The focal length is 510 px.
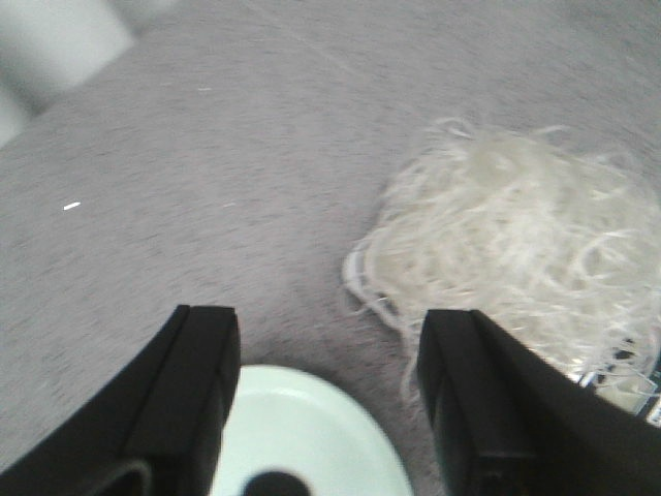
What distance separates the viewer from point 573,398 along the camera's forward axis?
0.248 ft

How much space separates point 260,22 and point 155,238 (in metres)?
0.229

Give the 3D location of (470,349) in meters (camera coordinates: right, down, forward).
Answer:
(0.026, 0.024, 0.096)

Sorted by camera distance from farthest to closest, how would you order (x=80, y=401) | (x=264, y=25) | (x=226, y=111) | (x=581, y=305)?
(x=264, y=25)
(x=226, y=111)
(x=80, y=401)
(x=581, y=305)

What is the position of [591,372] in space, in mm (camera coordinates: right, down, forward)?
(145, 82, 286)

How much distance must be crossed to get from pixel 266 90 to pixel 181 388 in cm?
38.4

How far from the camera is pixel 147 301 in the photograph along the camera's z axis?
36.6cm

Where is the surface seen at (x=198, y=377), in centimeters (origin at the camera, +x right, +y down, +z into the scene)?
(-2.3, 2.6, 8.7)

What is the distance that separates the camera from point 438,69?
16.71 inches

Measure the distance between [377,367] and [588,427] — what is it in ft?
0.858

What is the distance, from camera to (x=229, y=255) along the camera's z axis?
1.224 feet

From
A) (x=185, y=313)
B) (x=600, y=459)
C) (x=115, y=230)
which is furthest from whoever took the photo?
(x=115, y=230)

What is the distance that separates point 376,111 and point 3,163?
322mm

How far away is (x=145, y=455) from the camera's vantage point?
0.070 meters

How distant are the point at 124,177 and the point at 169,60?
0.411 ft

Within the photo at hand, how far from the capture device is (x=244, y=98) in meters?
0.438

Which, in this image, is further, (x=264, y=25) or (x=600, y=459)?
(x=264, y=25)

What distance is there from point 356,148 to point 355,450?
218 mm

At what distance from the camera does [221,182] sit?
40.3cm

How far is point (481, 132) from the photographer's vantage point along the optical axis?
393mm

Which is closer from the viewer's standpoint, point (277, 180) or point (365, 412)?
point (365, 412)

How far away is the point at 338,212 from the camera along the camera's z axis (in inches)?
14.85

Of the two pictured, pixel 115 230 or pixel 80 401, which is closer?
pixel 80 401
